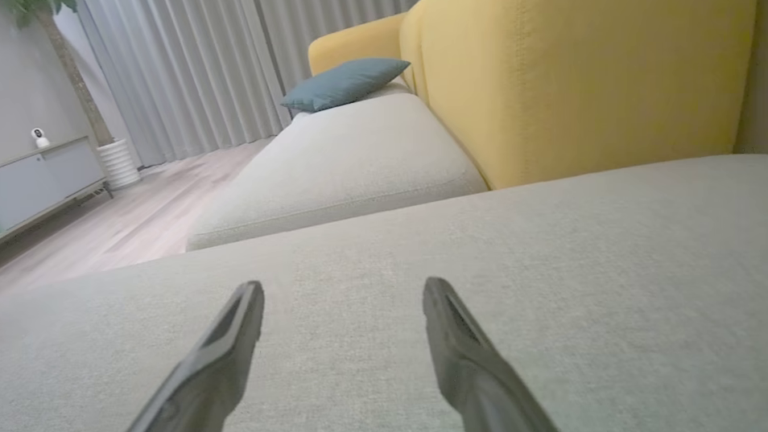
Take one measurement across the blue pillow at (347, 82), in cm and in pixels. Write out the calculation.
Actual span ≈ 53.0 cm
Edges: (289, 107), (400, 60)
Span in the image = √((400 − 289)² + (107 − 60)²) = 121 px
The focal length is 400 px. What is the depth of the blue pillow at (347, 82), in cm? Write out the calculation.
Distance from the camera = focal length × actual span ÷ span in the image = 400 × 53.0 ÷ 121 = 175.2 cm
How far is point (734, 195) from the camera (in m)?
0.32
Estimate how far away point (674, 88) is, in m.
0.48
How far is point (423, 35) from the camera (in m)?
1.35
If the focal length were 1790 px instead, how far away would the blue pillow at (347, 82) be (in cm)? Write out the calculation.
Distance from the camera = focal length × actual span ÷ span in the image = 1790 × 53.0 ÷ 121 = 784.0 cm
